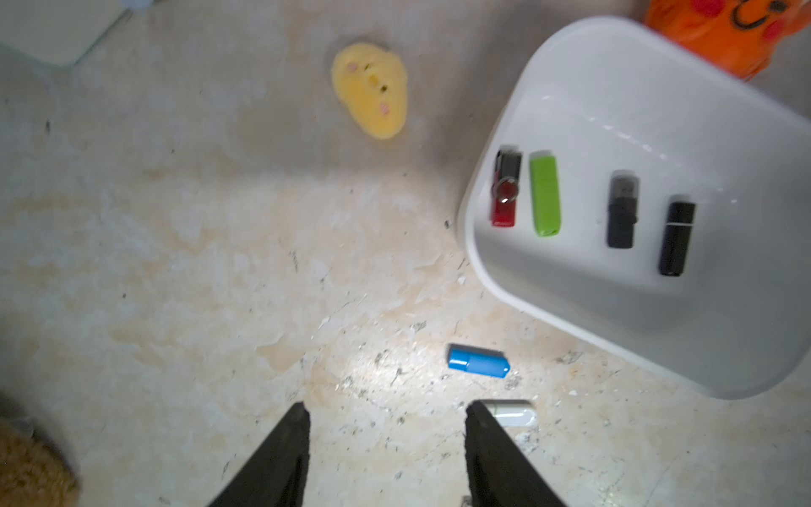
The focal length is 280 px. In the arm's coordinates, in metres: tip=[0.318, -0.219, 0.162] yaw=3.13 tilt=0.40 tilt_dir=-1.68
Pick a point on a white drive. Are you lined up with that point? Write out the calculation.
White drive: at (518, 412)
Going straight down, the gripper lands at: (391, 303)
Error right in the image ≈ 0.112 m
Error up in the image ≈ -0.092 m
Image right, in the arm's axes = (cos(yaw), sin(yaw)) = (cos(3.13), sin(3.13)) = (-1.000, 0.012)
Image up, in the arm's axes = (-sin(yaw), cos(yaw)) = (-0.012, -1.000)
Move = error right × image right + error up × image up = 0.112 × (-1.000, 0.012) + (-0.092) × (-0.012, -1.000) = (-0.111, 0.093) m
Goal = tip + move = (0.318, -0.219) + (-0.111, 0.093) = (0.207, -0.126) m
Length of the move = √((-0.111)² + 0.093²) = 0.145 m
Lined up (within 0.02 m)? 0.145 ≥ 0.02, so no
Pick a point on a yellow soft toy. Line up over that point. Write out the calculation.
Yellow soft toy: at (371, 91)
Going straight down, the gripper lands at: (391, 303)
Error right in the image ≈ -0.014 m
Error up in the image ≈ 0.148 m
Image right, in the arm's axes = (cos(yaw), sin(yaw)) = (cos(3.13), sin(3.13)) = (-1.000, 0.012)
Image up, in the arm's axes = (-sin(yaw), cos(yaw)) = (-0.012, -1.000)
Move = error right × image right + error up × image up = -0.014 × (-1.000, 0.012) + 0.148 × (-0.012, -1.000) = (0.012, -0.148) m
Goal = tip + move = (0.318, -0.219) + (0.012, -0.148) = (0.330, -0.367) m
Length of the move = √(0.012² + (-0.148)²) = 0.148 m
Already lined up (within 0.02 m)? 0.148 ≥ 0.02, so no
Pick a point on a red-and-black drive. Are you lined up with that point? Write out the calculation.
Red-and-black drive: at (504, 192)
Going straight down, the gripper lands at: (391, 303)
Error right in the image ≈ 0.090 m
Error up in the image ≈ 0.086 m
Image right, in the arm's axes = (cos(yaw), sin(yaw)) = (cos(3.13), sin(3.13)) = (-1.000, 0.012)
Image up, in the arm's axes = (-sin(yaw), cos(yaw)) = (-0.012, -1.000)
Move = error right × image right + error up × image up = 0.090 × (-1.000, 0.012) + 0.086 × (-0.012, -1.000) = (-0.091, -0.085) m
Goal = tip + move = (0.318, -0.219) + (-0.091, -0.085) = (0.227, -0.304) m
Length of the move = √((-0.091)² + (-0.085)²) = 0.125 m
Lined up (within 0.02 m)? 0.125 ≥ 0.02, so no
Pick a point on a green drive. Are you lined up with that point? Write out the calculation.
Green drive: at (545, 194)
Going straight down, the gripper lands at: (391, 303)
Error right in the image ≈ 0.122 m
Error up in the image ≈ 0.084 m
Image right, in the arm's axes = (cos(yaw), sin(yaw)) = (cos(3.13), sin(3.13)) = (-1.000, 0.012)
Image up, in the arm's axes = (-sin(yaw), cos(yaw)) = (-0.012, -1.000)
Move = error right × image right + error up × image up = 0.122 × (-1.000, 0.012) + 0.084 × (-0.012, -1.000) = (-0.123, -0.083) m
Goal = tip + move = (0.318, -0.219) + (-0.123, -0.083) = (0.195, -0.302) m
Length of the move = √((-0.123)² + (-0.083)²) = 0.148 m
Lined up (within 0.02 m)? 0.148 ≥ 0.02, so no
